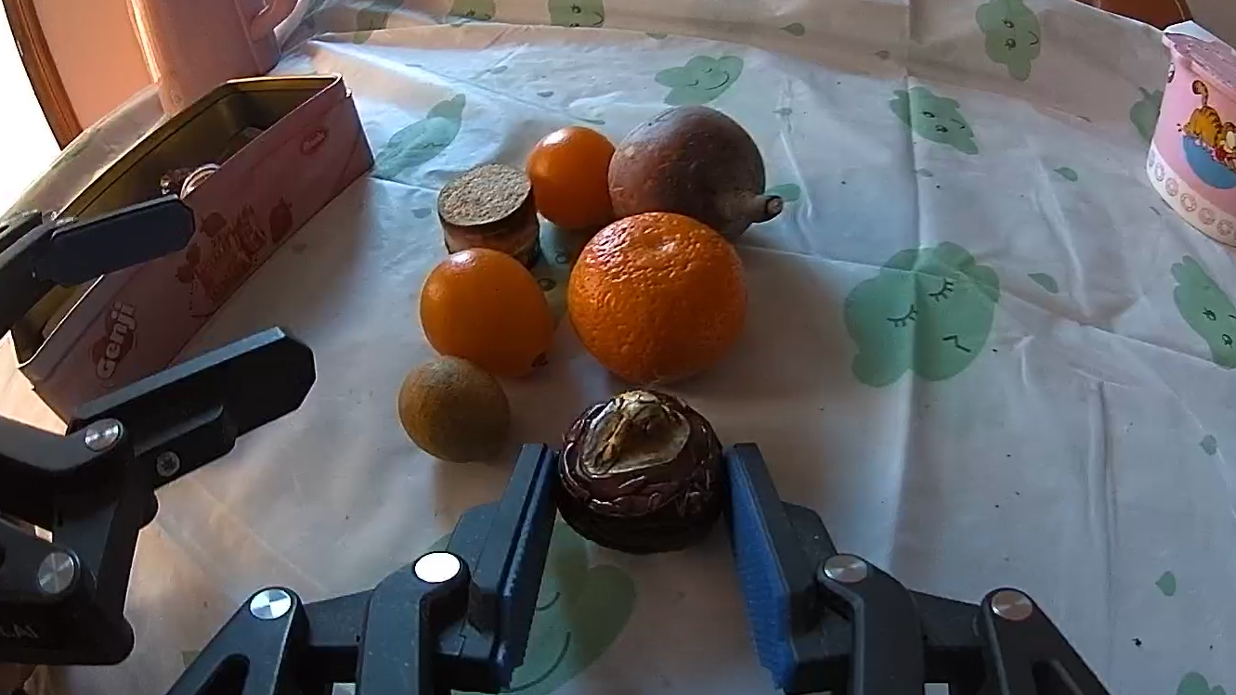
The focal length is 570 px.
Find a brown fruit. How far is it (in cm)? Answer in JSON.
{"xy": [693, 163], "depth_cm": 15.9}
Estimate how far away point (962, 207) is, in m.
0.194
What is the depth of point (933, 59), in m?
0.281
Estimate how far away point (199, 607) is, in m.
0.107
